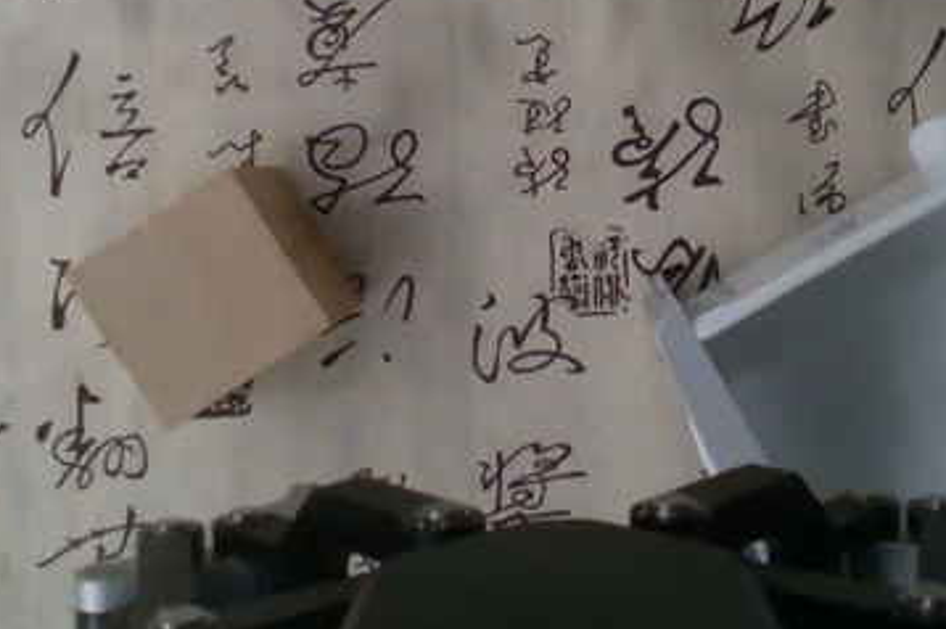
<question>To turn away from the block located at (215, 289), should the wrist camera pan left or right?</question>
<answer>Right</answer>
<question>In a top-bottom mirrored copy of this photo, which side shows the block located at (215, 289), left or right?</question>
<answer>Left</answer>
